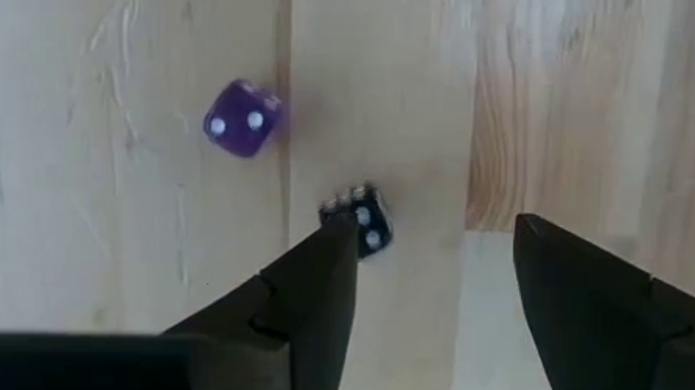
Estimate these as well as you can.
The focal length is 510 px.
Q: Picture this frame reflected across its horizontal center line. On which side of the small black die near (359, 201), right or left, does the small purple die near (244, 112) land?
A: left
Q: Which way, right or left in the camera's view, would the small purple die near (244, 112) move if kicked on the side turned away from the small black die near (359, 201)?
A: right
